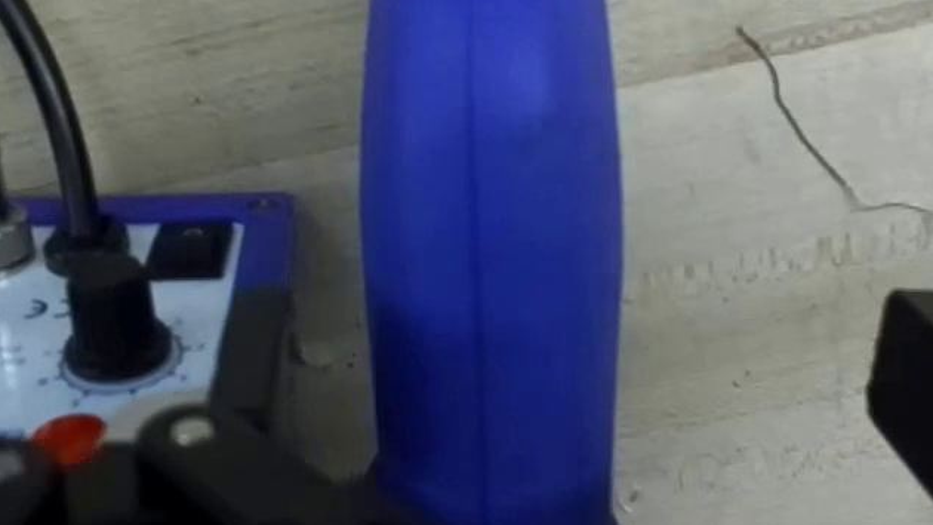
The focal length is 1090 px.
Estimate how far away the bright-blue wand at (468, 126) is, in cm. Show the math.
Actual size ≈ 3.5 cm
Endpoints: (362, 127), (618, 125)
Size in the image = √((618 - 362)² + (127 - 125)²) = 256 px
Depth = focal length × actual size / size in the image = 1090 × 3.5 / 256 = 14.9 cm
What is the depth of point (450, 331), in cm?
14.4
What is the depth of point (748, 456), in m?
0.276
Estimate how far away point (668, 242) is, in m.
0.248
